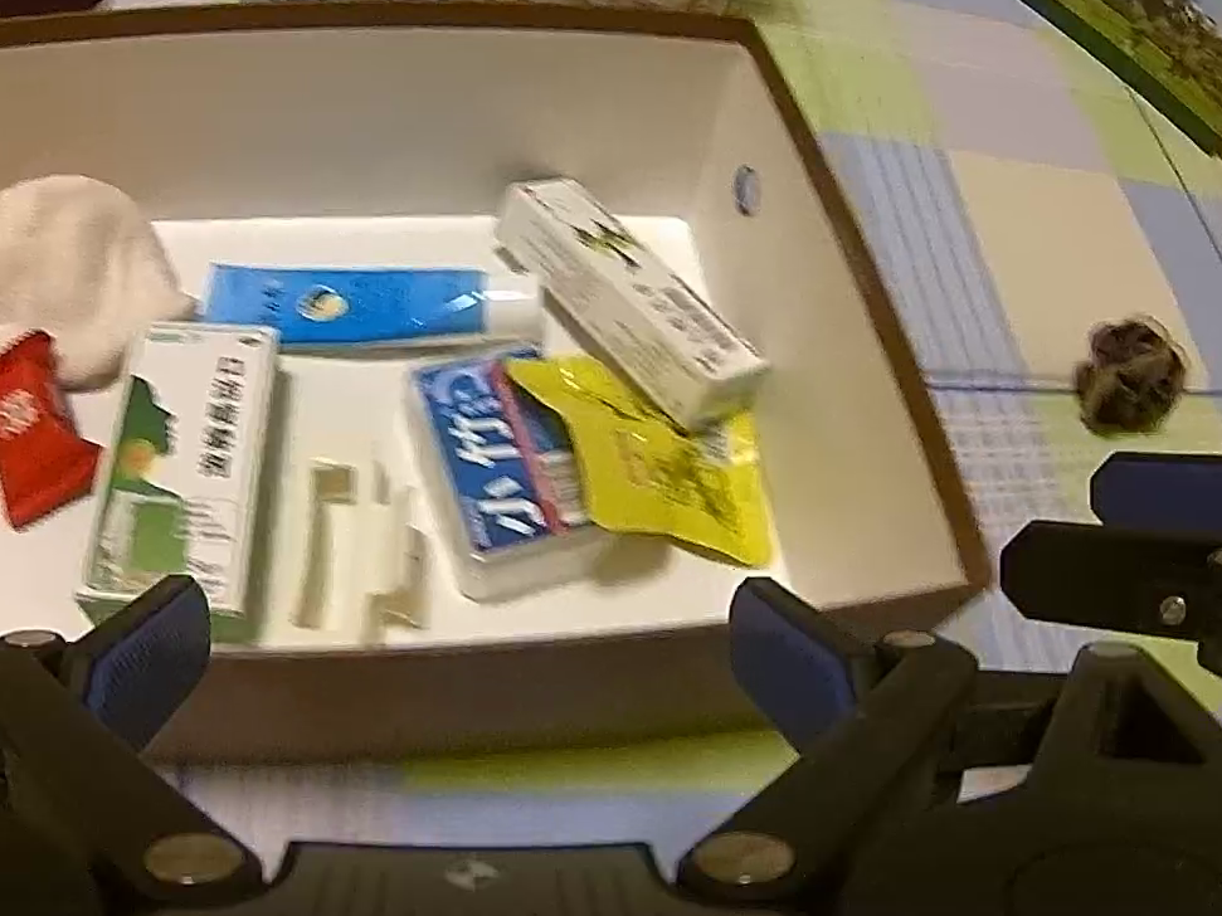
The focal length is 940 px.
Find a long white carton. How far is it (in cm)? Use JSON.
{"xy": [627, 300], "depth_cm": 35.5}
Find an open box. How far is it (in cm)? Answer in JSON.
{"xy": [319, 671], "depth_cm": 19.6}
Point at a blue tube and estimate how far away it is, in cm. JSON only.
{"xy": [356, 306], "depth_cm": 38.2}
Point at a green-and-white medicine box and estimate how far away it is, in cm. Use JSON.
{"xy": [186, 482], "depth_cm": 30.5}
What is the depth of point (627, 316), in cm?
35.7
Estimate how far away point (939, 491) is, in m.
0.235
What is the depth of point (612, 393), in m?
0.346
